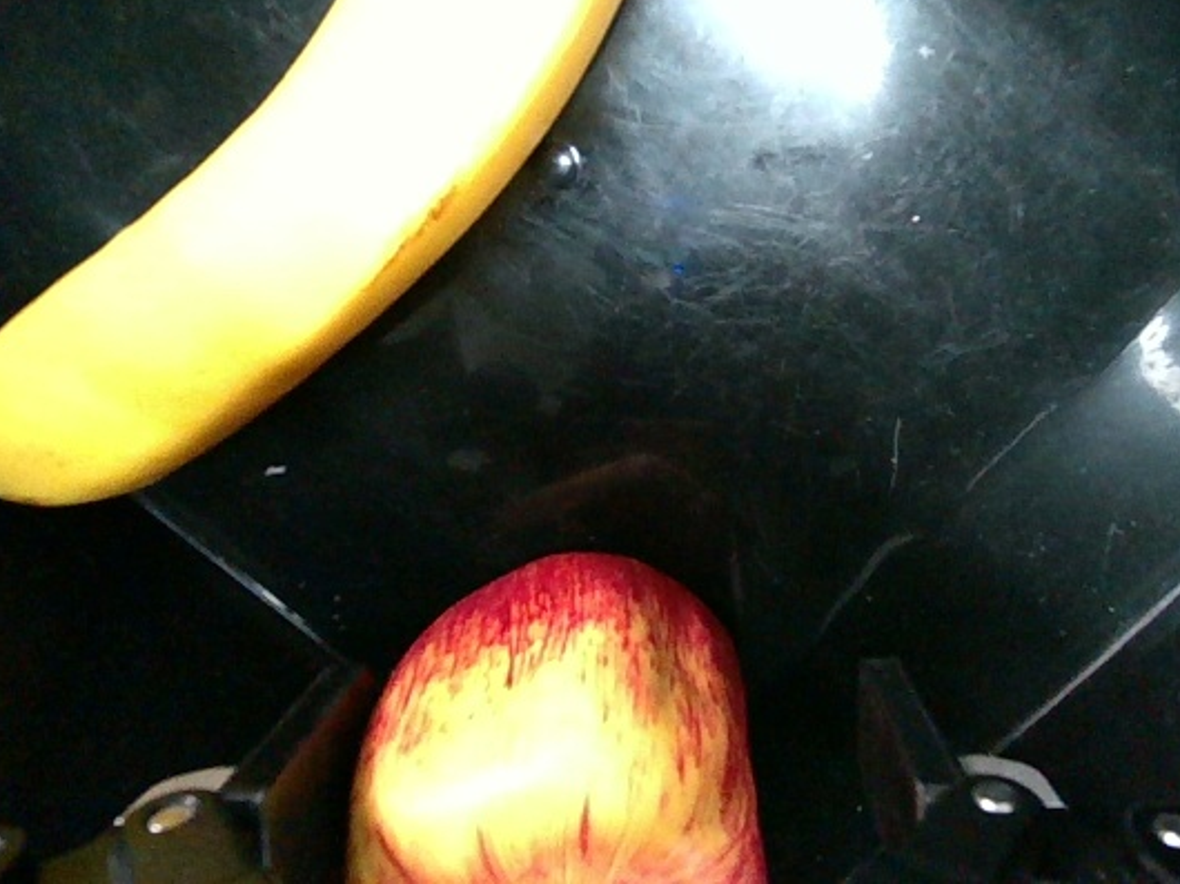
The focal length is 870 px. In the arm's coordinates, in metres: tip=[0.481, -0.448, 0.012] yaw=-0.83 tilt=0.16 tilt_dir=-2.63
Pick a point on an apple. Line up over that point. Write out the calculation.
Apple: pixel (557, 738)
Spot straight below the gripper: (629, 633)
Gap right in the image: about -0.004 m
Gap up in the image: about 0.021 m, ignoring height (the point only appears below the landing spot because of the viewpoint)
Image right, in the arm's axes = (cos(yaw), sin(yaw)) = (cos(-0.83), sin(-0.83)) = (0.675, -0.738)
Image up, in the arm's axes = (-sin(yaw), cos(yaw)) = (0.738, 0.675)
Move = gap right * image right + gap up * image up = -0.004 * (0.675, -0.738) + 0.021 * (0.738, 0.675) = (0.013, 0.017) m
New position = tip + move = (0.481, -0.448) + (0.013, 0.017) = (0.494, -0.431) m
Length of the move = sqrt(0.013^2 + 0.017^2) = 0.021 m
Lined up before moving (within 0.02 m)? 0.021 >= 0.02, so no
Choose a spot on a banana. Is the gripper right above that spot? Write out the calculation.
Banana: pixel (461, 32)
Spot straight below the gripper: (629, 633)
Gap right in the image: about -0.017 m
Gap up in the image: about 0.116 m
Image right, in the arm's axes = (cos(yaw), sin(yaw)) = (cos(-0.83), sin(-0.83)) = (0.675, -0.738)
Image up, in the arm's axes = (-sin(yaw), cos(yaw)) = (0.738, 0.675)
Move = gap right * image right + gap up * image up = -0.017 * (0.675, -0.738) + 0.116 * (0.738, 0.675) = (0.074, 0.091) m
New position = tip + move = (0.481, -0.448) + (0.074, 0.091) = (0.555, -0.357) m
Length of the move = sqrt(0.074^2 + 0.091^2) = 0.117 m
Lined up (within 0.02 m)? 0.117 >= 0.02, so no
